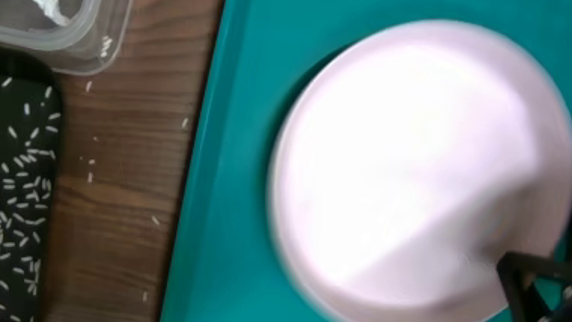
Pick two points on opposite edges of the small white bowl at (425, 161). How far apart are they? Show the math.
Actual span ≈ 20.0 cm
Edges: (315, 304), (527, 52)
Span in the image = √((527 − 315)² + (304 − 52)²) = 329 px
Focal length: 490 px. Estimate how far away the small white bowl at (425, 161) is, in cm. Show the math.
Depth = focal length × actual span ÷ span in the image = 490 × 20.0 ÷ 329 = 29.8 cm
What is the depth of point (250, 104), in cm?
29.0
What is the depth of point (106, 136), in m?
0.288
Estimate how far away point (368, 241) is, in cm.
30.7
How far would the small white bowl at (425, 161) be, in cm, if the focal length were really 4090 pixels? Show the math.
Depth = focal length × actual span ÷ span in the image = 4090 × 20.0 ÷ 329 = 248.6 cm
